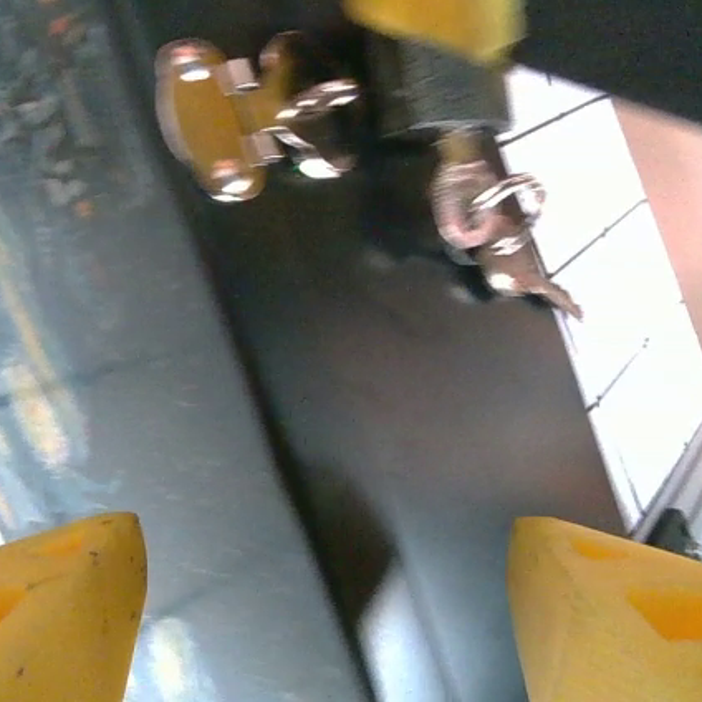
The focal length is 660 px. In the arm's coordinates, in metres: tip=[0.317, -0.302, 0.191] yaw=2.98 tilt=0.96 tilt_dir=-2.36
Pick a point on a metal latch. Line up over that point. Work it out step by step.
Metal latch: pixel (245, 115)
Where the gripper would land: (323, 546)
Error right in the image ~ -0.019 m
Error up in the image ~ 0.060 m
Image right, in the arm's axes = (cos(yaw), sin(yaw)) = (cos(2.98), sin(2.98)) = (-0.987, 0.161)
Image up, in the arm's axes = (-sin(yaw), cos(yaw)) = (-0.161, -0.987)
Move = error right * image right + error up * image up = -0.019 * (-0.987, 0.161) + 0.060 * (-0.161, -0.987) = (0.009, -0.062) m
Goal = tip + move = (0.317, -0.302) + (0.009, -0.062) = (0.326, -0.364) m
Length of the move = sqrt(0.009**2 + (-0.062)**2) = 0.063 m
Already lined up (within 0.02 m)? 0.063 >= 0.02, so no
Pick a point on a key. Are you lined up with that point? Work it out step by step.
Key: pixel (461, 206)
Where the gripper would land: (323, 546)
Error right in the image ~ 0.023 m
Error up in the image ~ 0.055 m
Image right, in the arm's axes = (cos(yaw), sin(yaw)) = (cos(2.98), sin(2.98)) = (-0.987, 0.161)
Image up, in the arm's axes = (-sin(yaw), cos(yaw)) = (-0.161, -0.987)
Move = error right * image right + error up * image up = 0.023 * (-0.987, 0.161) + 0.055 * (-0.161, -0.987) = (-0.032, -0.051) m
Goal = tip + move = (0.317, -0.302) + (-0.032, -0.051) = (0.285, -0.353) m
Length of the move = sqrt((-0.032)**2 + (-0.051)**2) = 0.060 m
Lined up (within 0.02 m)? 0.060 >= 0.02, so no
